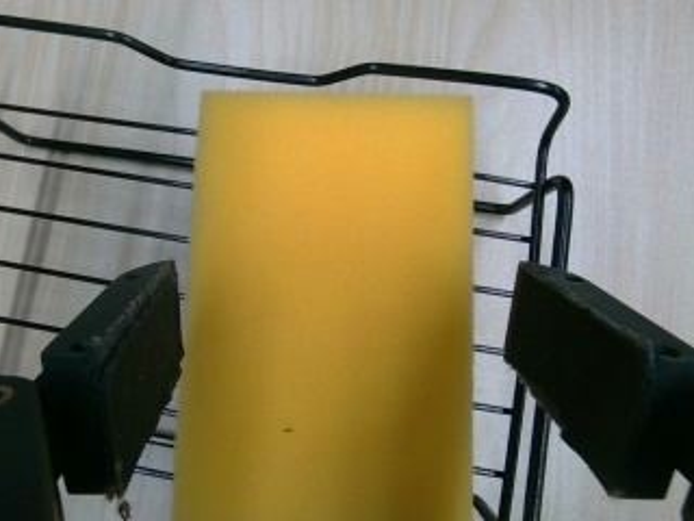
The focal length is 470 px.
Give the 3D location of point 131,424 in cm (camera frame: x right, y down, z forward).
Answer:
(-3.4, 2.6, 7.0)

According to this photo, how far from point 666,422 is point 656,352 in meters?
0.011

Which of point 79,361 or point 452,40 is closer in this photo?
point 79,361

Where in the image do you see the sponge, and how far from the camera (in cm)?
(332,302), 11.1 cm

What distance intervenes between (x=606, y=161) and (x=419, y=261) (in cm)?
12.2

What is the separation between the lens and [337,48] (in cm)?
19.3

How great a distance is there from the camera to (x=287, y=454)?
4.16 inches

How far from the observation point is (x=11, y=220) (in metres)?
0.176

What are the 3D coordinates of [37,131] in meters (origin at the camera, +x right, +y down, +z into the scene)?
(-0.128, -0.054, 0.183)

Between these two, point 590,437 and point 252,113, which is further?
point 252,113

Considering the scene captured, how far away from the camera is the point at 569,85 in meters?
0.197

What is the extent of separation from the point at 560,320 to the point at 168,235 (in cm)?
14.2

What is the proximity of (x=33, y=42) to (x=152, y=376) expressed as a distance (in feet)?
0.609

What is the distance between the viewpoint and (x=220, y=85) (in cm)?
18.9

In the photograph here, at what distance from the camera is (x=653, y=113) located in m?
0.198

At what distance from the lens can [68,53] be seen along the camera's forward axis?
0.188 metres

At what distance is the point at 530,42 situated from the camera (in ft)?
0.653

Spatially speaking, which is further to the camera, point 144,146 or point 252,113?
point 144,146
